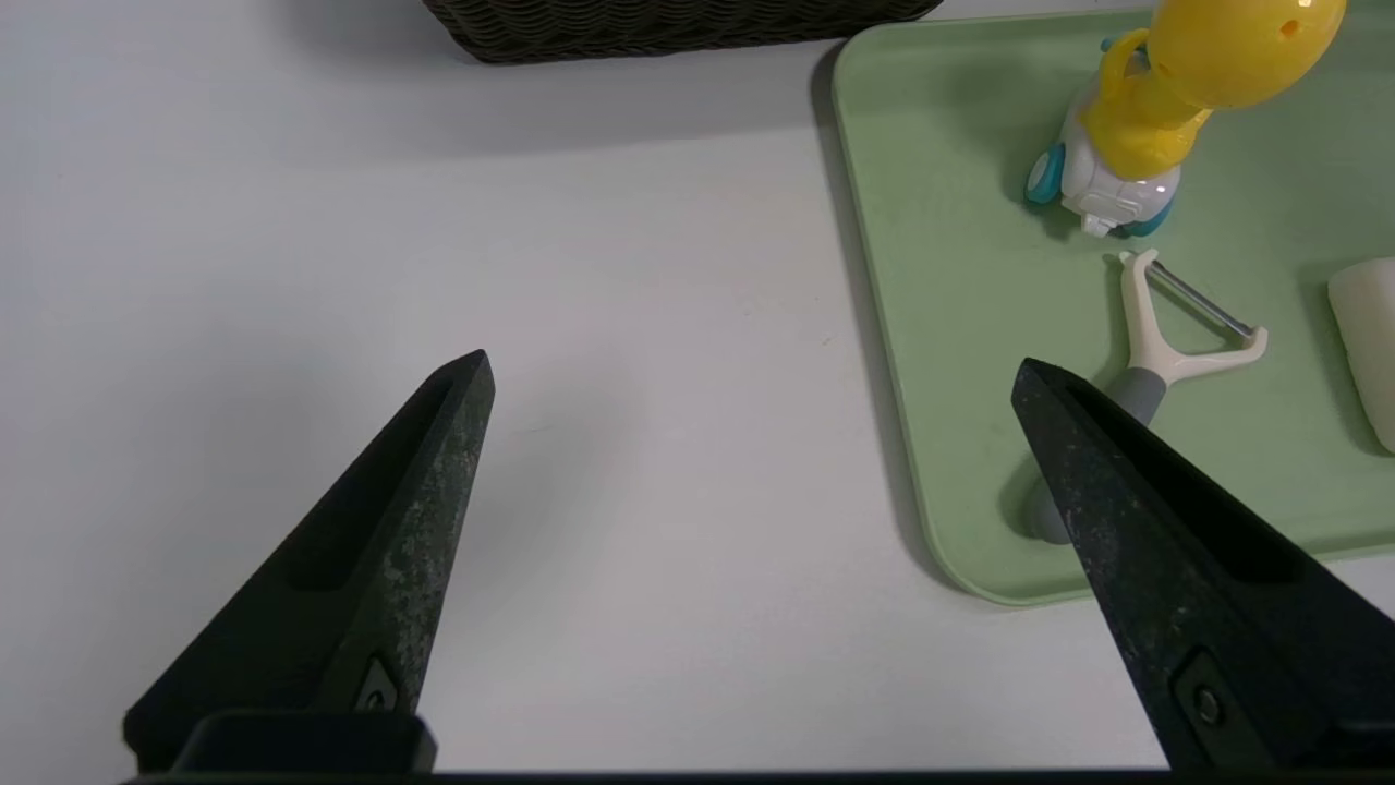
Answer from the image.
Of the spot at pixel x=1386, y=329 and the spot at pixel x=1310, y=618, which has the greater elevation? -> It's the spot at pixel x=1310, y=618.
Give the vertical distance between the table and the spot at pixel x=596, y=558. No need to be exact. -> It's 0.00 metres up.
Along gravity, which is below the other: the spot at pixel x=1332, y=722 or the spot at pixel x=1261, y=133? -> It's the spot at pixel x=1261, y=133.
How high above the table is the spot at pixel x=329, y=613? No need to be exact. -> It's 0.21 metres up.
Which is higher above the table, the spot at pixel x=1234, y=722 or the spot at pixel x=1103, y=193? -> The spot at pixel x=1234, y=722 is higher.
